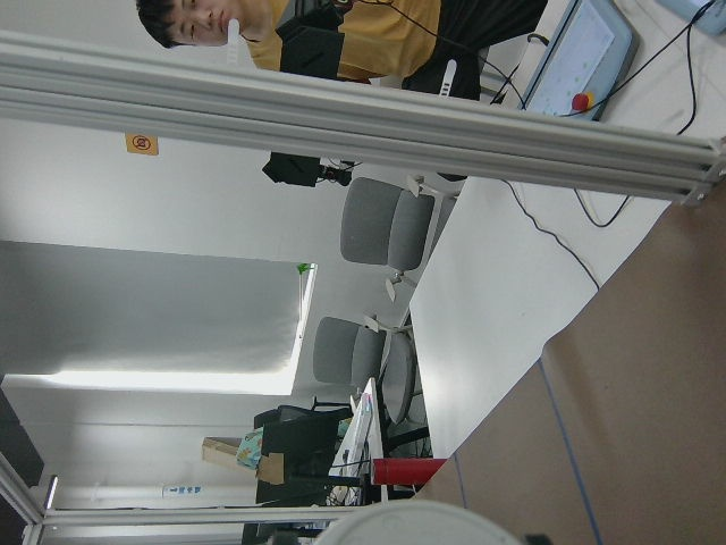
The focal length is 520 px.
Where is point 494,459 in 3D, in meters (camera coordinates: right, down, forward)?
(0.241, 0.351, 0.976)

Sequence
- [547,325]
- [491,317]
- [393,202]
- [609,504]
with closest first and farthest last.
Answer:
[609,504]
[547,325]
[491,317]
[393,202]

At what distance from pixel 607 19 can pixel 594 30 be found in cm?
3.7

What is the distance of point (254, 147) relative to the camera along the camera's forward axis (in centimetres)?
46.2

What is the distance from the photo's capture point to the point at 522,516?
0.868 m

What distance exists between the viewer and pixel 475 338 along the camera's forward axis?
1.328 m

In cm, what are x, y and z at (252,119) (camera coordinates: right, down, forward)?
(-9.5, -12.8, 44.4)

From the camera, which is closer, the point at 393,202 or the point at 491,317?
the point at 491,317

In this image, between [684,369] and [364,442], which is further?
[364,442]

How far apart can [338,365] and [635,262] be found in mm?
2674

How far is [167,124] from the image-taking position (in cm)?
44.4

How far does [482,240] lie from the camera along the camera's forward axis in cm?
133.3

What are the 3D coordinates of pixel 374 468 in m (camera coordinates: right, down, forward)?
(0.027, 0.506, 1.344)

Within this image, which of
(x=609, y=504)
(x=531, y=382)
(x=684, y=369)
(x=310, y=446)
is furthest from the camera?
(x=310, y=446)

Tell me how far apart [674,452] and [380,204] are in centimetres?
204.6

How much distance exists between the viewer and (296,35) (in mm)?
1028

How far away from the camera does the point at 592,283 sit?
89.5cm

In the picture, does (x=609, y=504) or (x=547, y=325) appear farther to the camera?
(x=547, y=325)

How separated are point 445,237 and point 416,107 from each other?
114.9cm

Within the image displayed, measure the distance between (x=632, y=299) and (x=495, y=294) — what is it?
0.587 metres

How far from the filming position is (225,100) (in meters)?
0.429

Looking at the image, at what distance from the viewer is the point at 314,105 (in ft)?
1.420

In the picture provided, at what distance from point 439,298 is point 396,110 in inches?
46.94
